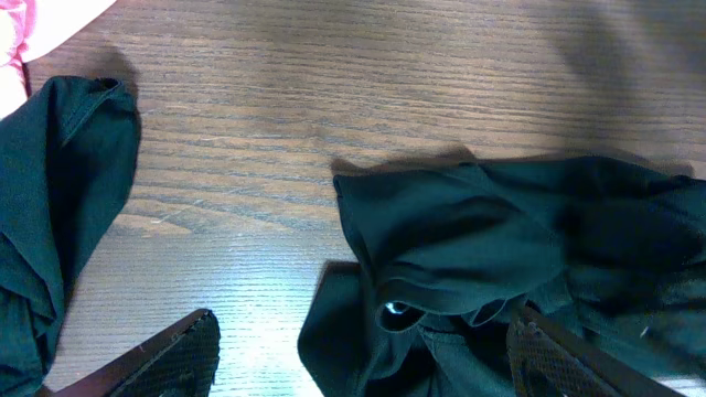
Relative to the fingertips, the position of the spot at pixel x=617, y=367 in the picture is lower.
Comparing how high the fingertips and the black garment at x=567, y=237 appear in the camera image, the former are lower.
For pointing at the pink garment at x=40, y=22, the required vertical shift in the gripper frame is up.
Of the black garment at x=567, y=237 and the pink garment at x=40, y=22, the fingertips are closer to the black garment.
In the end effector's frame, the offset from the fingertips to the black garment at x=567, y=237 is 0.159 m right, 0.072 m down and 0.157 m forward.
